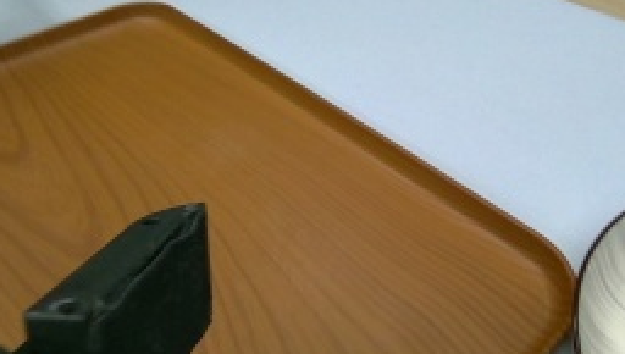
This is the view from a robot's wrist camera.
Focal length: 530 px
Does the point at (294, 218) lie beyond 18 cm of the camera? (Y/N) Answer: Y
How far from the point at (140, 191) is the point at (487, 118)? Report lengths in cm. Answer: 19.6 cm
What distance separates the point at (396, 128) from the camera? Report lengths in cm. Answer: 30.7 cm
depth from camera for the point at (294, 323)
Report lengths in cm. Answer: 21.4 cm
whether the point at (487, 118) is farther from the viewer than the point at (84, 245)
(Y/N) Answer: Y
